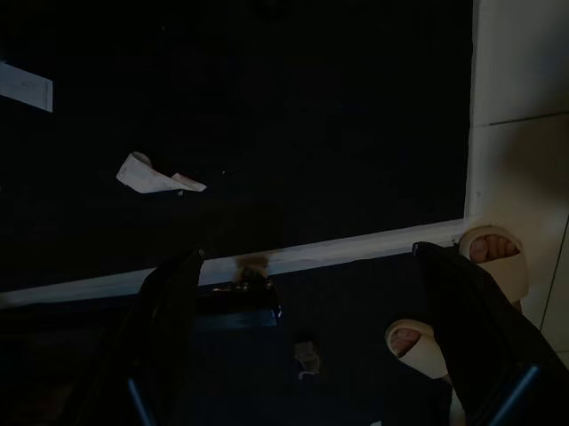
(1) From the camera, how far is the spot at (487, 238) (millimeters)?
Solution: 770 millimeters
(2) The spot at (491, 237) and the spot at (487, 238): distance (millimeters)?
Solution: 7 millimeters
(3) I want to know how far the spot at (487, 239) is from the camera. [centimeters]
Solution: 77.0 centimeters
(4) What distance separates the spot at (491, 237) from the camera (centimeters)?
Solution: 76.8 centimeters
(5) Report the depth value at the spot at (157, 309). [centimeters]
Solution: 7.9 centimeters
